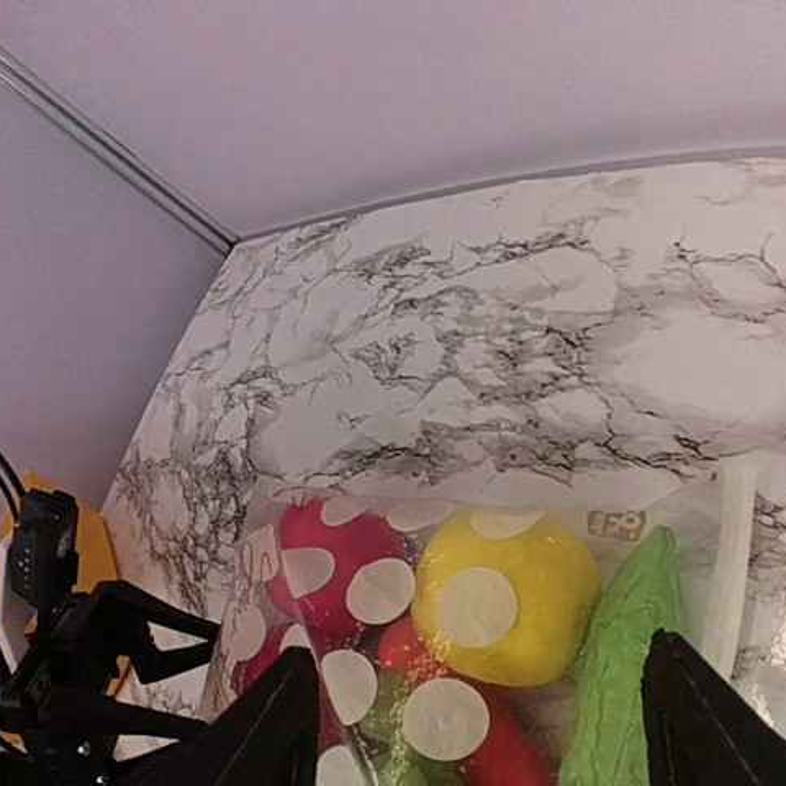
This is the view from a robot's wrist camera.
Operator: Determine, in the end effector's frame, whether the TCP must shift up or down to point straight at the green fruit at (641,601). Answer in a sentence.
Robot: In the tool frame, pointing straight at the green fruit at (641,601) requires the gripper to move down.
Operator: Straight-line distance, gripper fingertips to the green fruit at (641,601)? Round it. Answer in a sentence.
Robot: Right now, the green fruit at (641,601) is 12 cm from the gripper tips.
